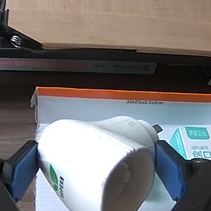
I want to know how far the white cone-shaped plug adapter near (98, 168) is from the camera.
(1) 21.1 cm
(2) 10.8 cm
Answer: (2)
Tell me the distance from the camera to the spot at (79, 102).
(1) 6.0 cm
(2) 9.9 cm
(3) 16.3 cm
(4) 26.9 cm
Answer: (4)
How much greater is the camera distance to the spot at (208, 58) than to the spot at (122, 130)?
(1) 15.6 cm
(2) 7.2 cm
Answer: (1)
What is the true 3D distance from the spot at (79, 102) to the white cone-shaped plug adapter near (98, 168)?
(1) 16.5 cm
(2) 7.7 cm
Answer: (1)
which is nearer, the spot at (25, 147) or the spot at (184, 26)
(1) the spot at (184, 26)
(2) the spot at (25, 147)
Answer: (2)
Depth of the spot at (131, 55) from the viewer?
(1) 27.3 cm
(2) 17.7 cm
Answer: (1)
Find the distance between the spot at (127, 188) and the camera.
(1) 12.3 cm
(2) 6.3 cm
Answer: (1)
